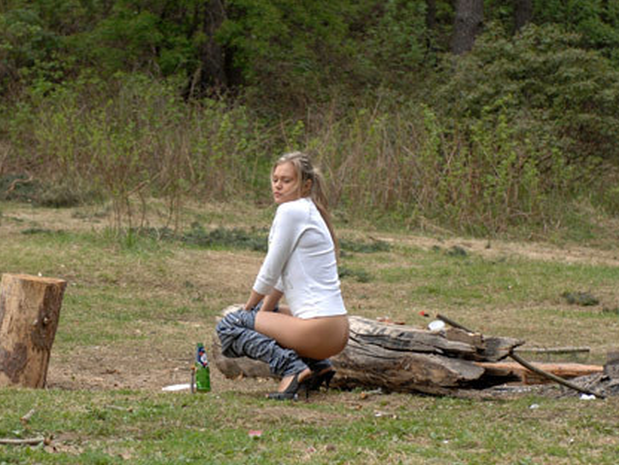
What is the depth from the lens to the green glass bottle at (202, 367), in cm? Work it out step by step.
Edges: (201, 343), (201, 392)
Physical size across the view ≈ 31.3 cm
Size in the image = 392 - 343 = 49 px
Focal length ≈ 2540 px
Depth = focal length * physical size / size in the image = 2540 * 31.3 / 49 = 1622.5 cm
